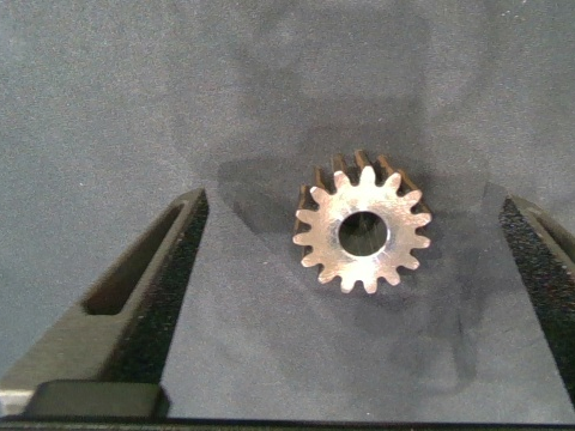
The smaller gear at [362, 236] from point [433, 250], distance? Around 1.4 inches.
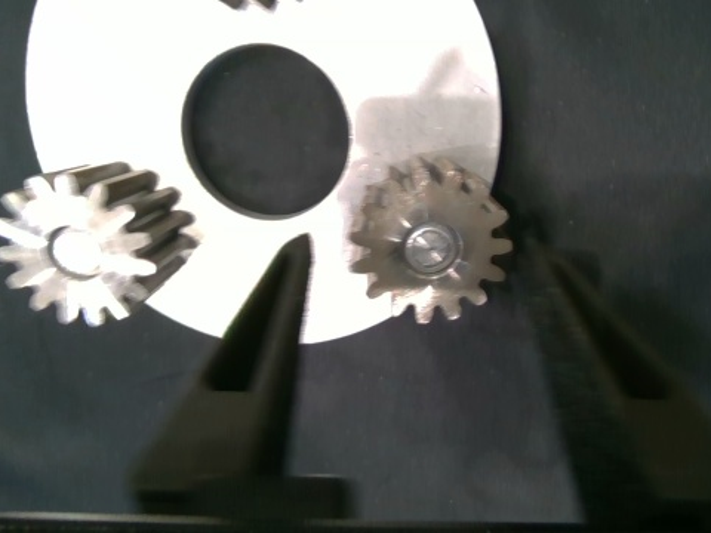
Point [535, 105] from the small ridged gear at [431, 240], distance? Around 2.4 inches.
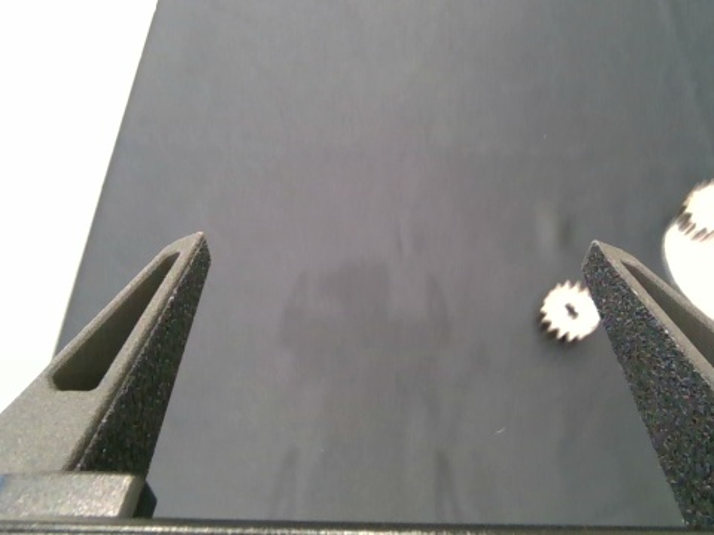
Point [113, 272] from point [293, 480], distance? Around 9.3 inches.
